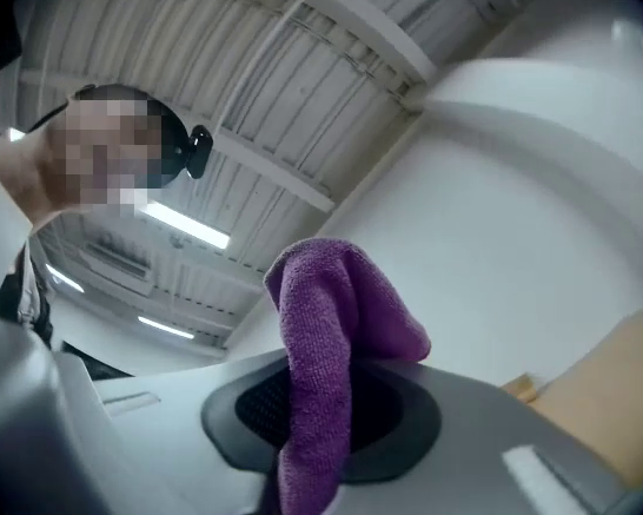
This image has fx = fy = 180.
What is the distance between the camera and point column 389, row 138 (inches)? 53.9
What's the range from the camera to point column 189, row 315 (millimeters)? 2830
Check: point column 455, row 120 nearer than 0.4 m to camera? no
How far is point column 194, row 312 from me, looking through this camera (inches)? 114.9
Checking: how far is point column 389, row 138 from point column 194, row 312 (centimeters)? 399.6
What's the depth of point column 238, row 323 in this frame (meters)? 3.300
